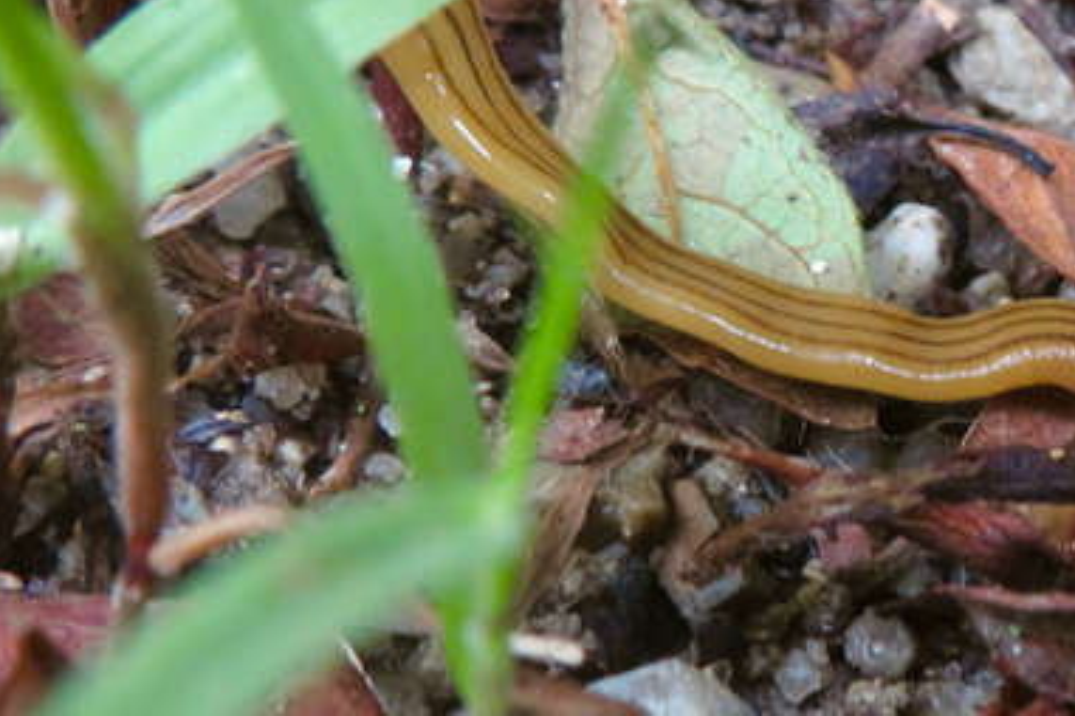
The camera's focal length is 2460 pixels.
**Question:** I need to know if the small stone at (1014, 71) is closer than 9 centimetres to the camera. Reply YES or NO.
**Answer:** NO

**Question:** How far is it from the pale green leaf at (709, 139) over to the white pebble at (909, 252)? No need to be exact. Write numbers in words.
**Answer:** two centimetres

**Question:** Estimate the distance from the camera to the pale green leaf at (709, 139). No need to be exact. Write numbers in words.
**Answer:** twenty-one centimetres

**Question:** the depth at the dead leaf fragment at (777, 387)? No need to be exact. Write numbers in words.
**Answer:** twenty centimetres

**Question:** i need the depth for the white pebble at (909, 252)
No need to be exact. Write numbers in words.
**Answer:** twenty-one centimetres

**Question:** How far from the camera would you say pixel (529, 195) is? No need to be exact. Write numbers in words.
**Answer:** twenty-one centimetres

